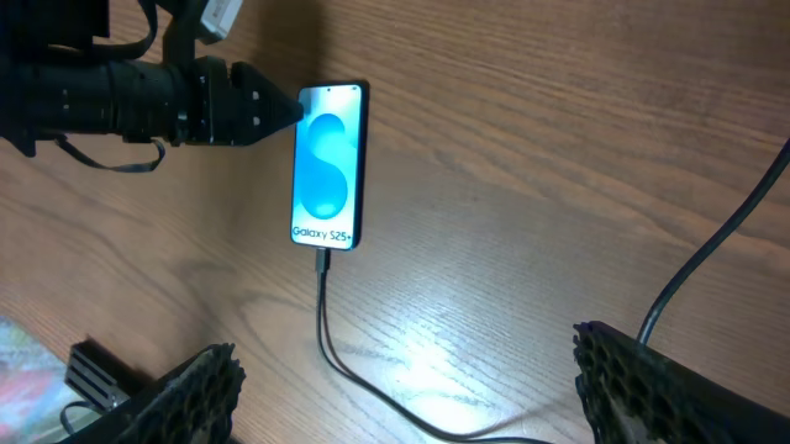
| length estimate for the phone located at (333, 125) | 16 cm. |
